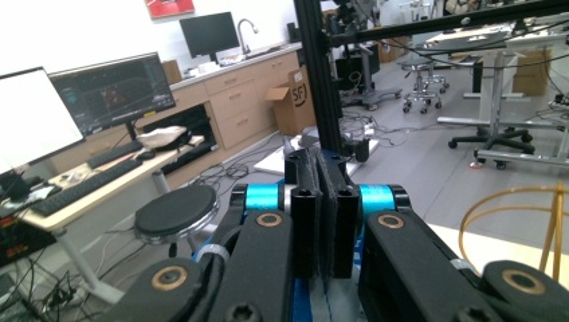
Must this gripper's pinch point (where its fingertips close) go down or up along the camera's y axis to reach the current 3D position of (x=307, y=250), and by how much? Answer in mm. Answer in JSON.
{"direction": "down", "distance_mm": 18}

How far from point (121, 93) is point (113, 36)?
4.507 ft

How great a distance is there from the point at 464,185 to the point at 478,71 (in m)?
1.893

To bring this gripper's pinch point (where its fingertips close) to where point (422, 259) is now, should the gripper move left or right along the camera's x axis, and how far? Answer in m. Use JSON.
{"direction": "right", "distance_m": 0.018}

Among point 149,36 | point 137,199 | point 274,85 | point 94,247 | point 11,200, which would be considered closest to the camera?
point 11,200

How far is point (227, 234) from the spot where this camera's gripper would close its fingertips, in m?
0.047

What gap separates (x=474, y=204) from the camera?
4.970ft

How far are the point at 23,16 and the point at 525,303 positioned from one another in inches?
120.72

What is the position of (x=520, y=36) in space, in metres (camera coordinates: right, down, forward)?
(1.089, -0.575, 1.338)

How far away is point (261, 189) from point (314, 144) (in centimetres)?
215.2

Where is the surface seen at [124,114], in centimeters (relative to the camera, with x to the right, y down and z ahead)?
(-87.8, -25.3, 158.5)

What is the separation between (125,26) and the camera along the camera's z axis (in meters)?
2.604

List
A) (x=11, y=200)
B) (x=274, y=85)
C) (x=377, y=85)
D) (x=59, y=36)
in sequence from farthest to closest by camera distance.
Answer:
(x=377, y=85), (x=274, y=85), (x=59, y=36), (x=11, y=200)

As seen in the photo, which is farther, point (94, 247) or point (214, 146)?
point (214, 146)

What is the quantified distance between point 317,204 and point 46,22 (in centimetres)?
302.2

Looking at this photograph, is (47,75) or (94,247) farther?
(94,247)

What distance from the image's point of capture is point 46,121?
1.284m

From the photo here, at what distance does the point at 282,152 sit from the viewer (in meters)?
2.739

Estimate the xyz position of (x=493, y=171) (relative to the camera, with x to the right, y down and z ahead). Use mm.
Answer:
(1279, 62, 1773)

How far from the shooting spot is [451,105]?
289.8cm

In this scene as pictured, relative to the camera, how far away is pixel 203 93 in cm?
267.5

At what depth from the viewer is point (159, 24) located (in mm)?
2806

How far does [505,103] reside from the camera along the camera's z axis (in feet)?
8.520

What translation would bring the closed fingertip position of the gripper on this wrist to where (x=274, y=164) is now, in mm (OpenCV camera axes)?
(-98, 22, 2417)

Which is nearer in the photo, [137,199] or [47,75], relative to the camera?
[47,75]

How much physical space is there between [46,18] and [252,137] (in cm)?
194.6

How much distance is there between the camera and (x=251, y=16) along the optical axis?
341.1cm
